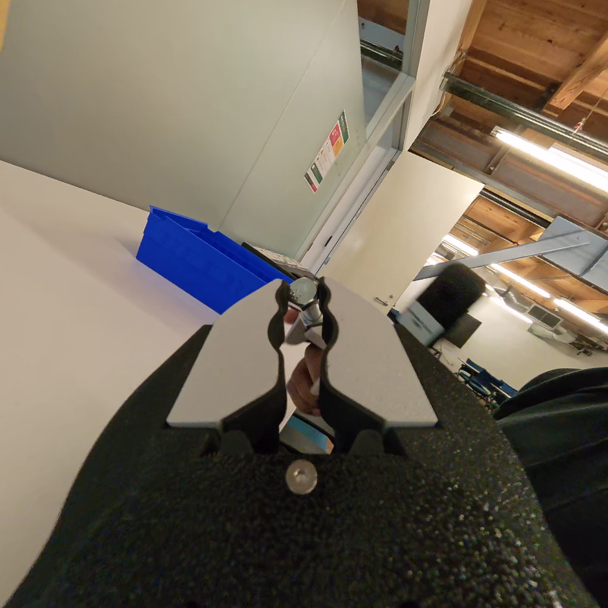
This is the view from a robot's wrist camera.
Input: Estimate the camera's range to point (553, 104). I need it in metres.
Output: 2.23
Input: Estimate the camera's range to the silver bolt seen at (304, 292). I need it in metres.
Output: 0.14
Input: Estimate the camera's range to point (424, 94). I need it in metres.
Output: 2.33
